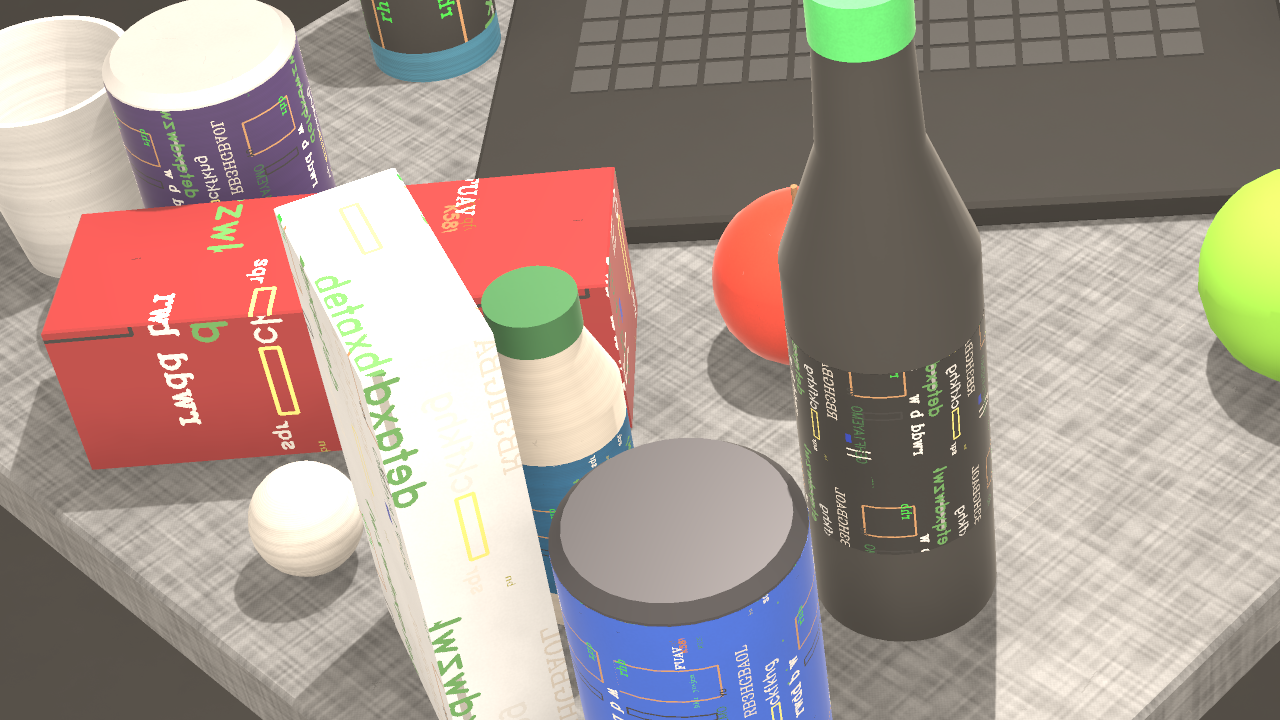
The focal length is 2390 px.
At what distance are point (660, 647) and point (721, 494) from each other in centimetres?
5.0

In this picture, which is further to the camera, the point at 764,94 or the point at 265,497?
the point at 764,94

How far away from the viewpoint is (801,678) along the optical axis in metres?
0.684

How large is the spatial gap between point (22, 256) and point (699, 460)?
1.382 ft

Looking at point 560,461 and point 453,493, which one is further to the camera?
point 560,461

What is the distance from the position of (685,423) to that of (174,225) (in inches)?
7.99

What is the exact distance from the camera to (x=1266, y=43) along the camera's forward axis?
97.9 cm

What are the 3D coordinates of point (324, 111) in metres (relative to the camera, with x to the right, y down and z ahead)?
(-0.139, -0.109, 1.053)

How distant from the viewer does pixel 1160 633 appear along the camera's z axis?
0.762 m

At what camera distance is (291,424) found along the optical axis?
0.871m

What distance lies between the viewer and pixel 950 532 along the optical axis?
0.746 metres

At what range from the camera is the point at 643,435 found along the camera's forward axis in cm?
86.5

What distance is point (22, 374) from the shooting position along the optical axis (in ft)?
3.080

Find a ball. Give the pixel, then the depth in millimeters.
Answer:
[305,519], 805 millimeters

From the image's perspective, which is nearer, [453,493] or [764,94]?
[453,493]

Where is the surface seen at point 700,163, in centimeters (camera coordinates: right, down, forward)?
(2.4, -7.9, 96.7)

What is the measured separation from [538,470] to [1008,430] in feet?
0.608

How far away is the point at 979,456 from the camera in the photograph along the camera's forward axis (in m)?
0.739

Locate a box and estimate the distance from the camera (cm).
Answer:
(429,451), 66.2 cm
